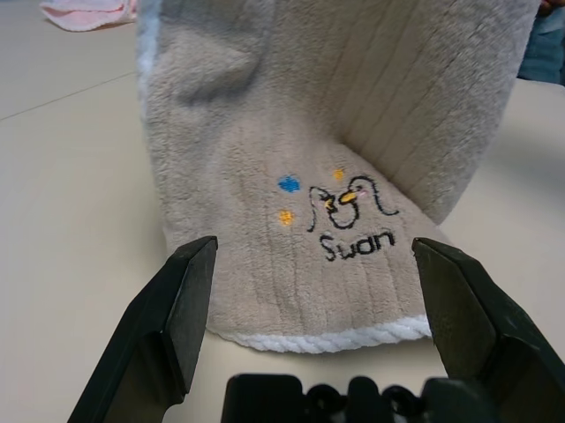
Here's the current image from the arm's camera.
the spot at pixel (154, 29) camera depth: 14 cm
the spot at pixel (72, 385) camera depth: 16 cm
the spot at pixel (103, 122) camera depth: 36 cm
